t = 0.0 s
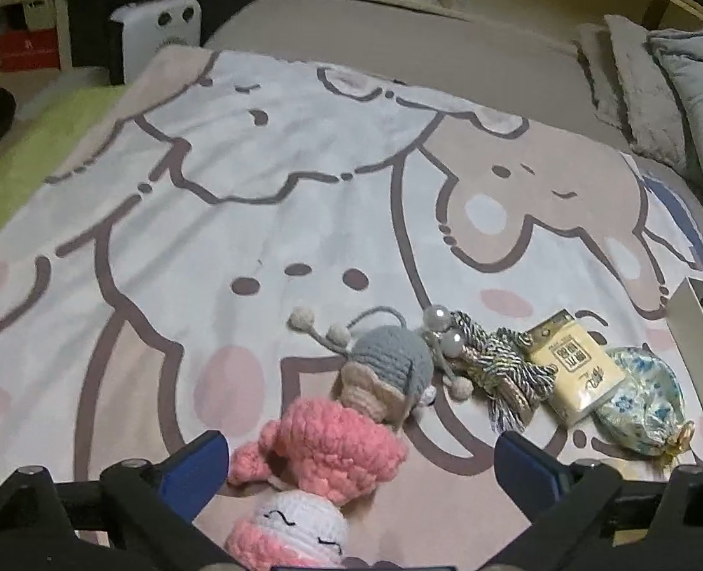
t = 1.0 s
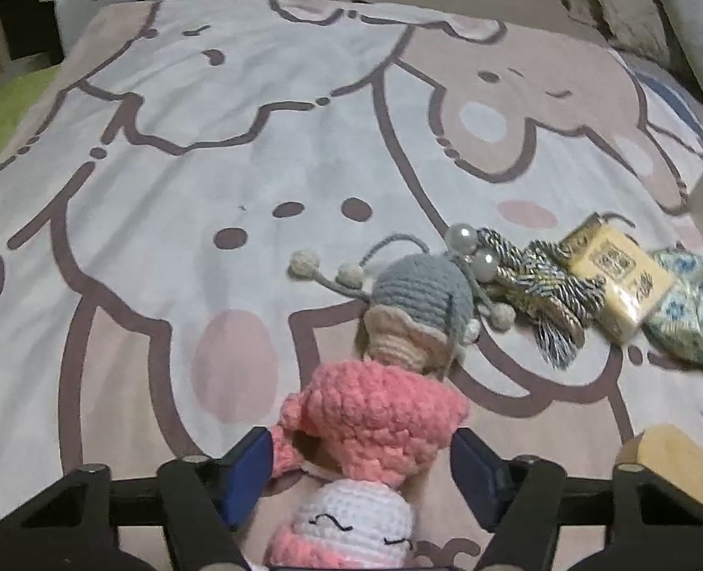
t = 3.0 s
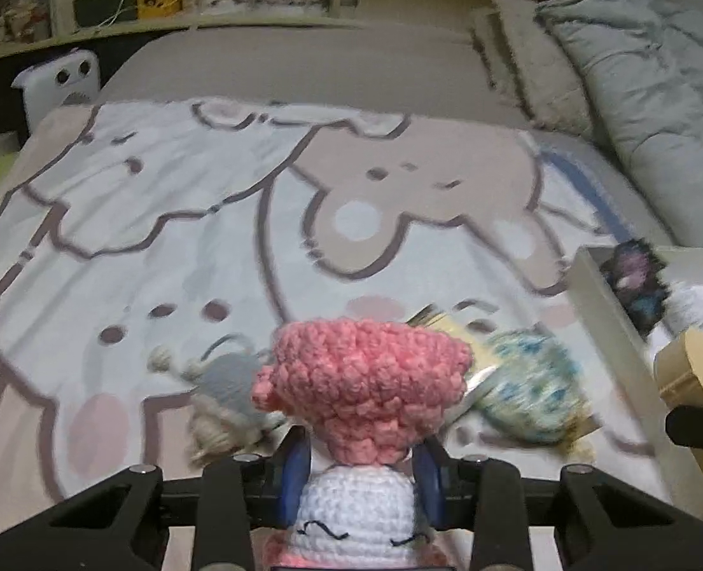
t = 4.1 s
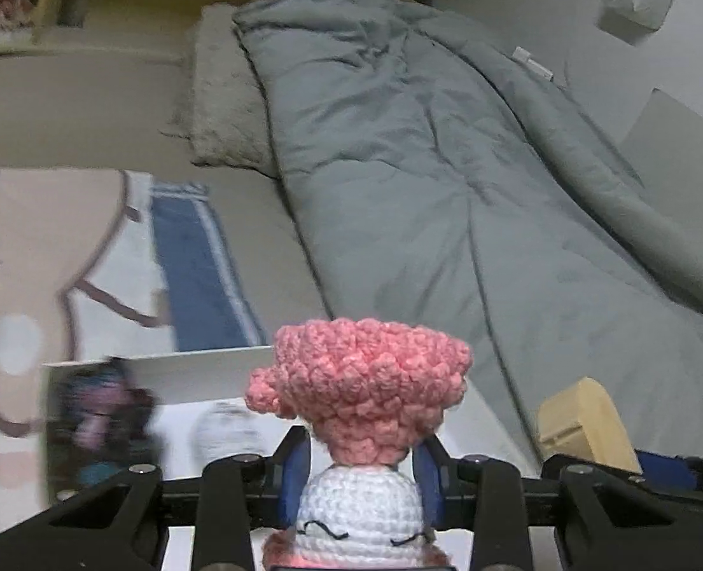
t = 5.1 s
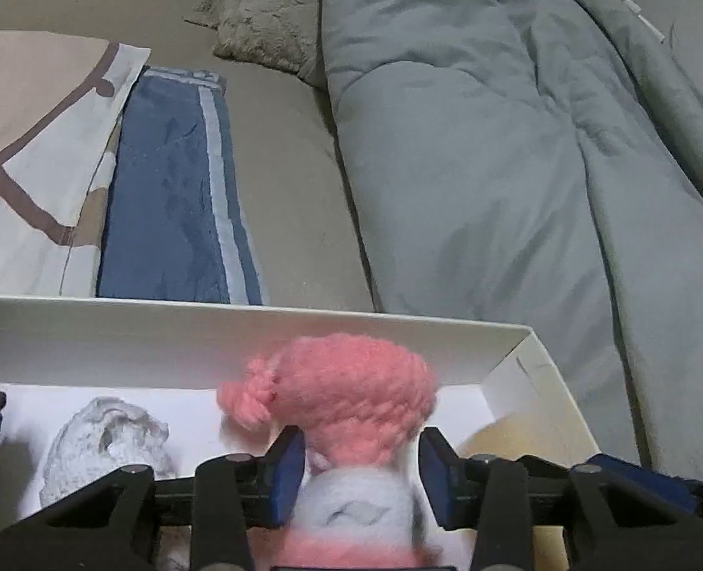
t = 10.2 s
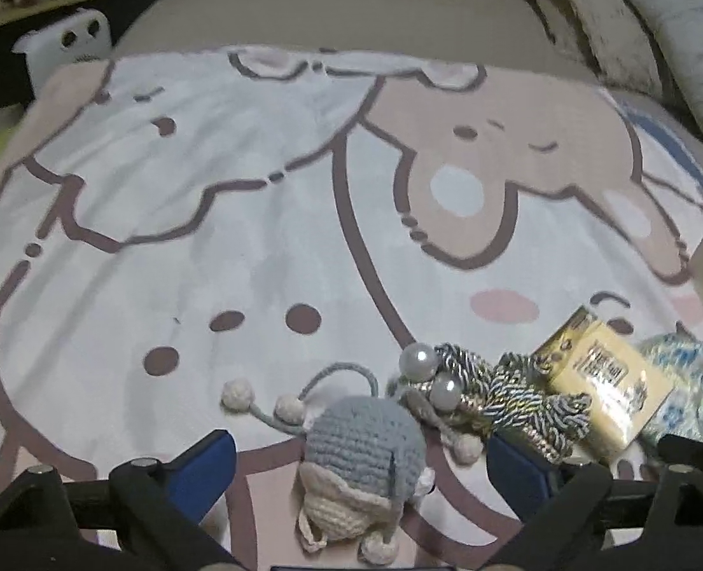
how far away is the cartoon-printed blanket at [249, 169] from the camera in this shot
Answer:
35.5 cm
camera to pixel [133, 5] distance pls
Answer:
84.5 cm
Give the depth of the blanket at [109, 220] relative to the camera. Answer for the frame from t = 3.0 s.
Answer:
40.9 cm
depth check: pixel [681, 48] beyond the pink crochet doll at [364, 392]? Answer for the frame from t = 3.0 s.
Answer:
yes
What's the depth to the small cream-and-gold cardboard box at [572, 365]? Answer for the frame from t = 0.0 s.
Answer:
29.7 cm
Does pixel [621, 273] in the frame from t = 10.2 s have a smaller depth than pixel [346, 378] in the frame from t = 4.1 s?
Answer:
no
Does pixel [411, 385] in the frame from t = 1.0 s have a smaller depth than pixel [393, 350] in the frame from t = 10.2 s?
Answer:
yes
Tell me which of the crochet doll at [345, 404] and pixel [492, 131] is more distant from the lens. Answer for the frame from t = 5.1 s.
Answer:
pixel [492, 131]
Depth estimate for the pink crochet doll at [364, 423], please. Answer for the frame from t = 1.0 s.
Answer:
15.8 cm
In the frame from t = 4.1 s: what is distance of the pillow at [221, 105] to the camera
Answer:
67.2 cm
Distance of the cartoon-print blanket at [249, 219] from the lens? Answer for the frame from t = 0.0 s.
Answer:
37.5 cm
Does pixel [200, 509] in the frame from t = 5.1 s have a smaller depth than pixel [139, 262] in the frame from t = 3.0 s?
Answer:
yes
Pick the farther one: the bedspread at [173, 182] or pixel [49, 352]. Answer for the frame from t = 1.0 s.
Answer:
the bedspread at [173, 182]
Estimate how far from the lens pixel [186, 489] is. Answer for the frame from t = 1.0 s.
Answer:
8.4 cm
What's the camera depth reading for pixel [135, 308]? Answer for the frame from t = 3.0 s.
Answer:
33.8 cm
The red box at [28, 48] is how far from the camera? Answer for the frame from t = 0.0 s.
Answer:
103.2 cm
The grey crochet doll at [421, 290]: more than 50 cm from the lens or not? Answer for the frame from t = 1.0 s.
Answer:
no
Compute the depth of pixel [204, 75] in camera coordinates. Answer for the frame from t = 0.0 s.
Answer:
53.7 cm
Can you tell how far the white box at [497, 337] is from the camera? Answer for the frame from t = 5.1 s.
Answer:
23.1 cm
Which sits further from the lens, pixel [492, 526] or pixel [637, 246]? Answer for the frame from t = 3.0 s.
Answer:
pixel [637, 246]
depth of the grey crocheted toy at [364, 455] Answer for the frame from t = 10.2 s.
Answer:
16.8 cm
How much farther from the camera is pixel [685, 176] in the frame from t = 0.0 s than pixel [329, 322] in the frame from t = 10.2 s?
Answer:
46.6 cm
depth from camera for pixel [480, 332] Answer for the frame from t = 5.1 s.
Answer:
22.4 cm
